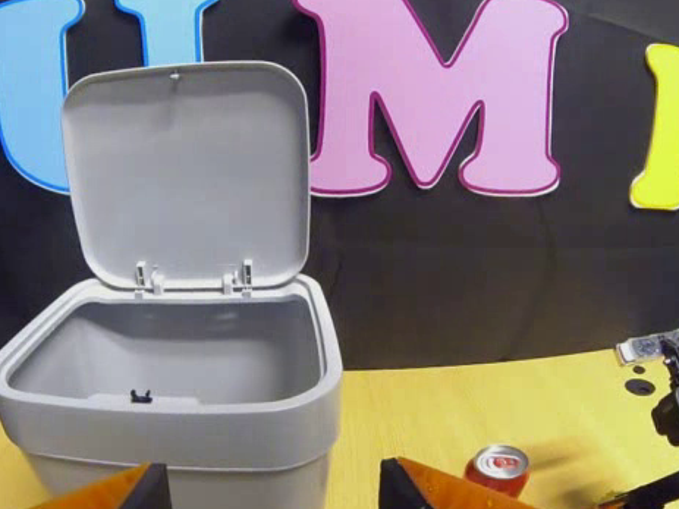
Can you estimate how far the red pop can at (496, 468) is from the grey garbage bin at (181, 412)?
32.4cm.
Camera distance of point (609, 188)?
62.3cm.
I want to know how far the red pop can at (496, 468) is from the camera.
38.0cm.
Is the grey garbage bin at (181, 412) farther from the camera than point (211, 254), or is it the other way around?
Point (211, 254).
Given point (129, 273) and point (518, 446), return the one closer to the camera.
Point (129, 273).
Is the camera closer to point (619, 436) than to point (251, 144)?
Nope.
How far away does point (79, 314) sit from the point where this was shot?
34.6cm.
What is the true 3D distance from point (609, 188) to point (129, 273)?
65.6cm.
